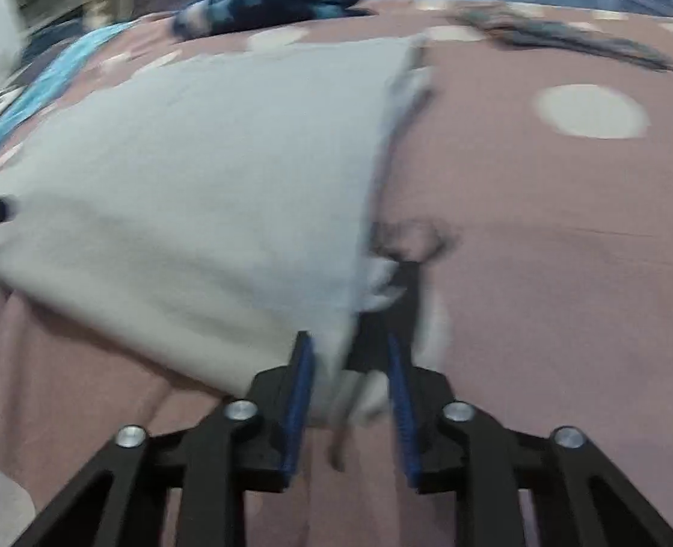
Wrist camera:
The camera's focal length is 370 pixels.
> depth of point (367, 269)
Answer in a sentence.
That's 14.6 cm.
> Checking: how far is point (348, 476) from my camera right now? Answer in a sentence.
Point (348, 476) sits about 10.2 cm away.
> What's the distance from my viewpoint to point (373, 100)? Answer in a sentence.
Its depth is about 20.9 cm.
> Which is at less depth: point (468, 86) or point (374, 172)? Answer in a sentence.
Point (374, 172) is nearer.
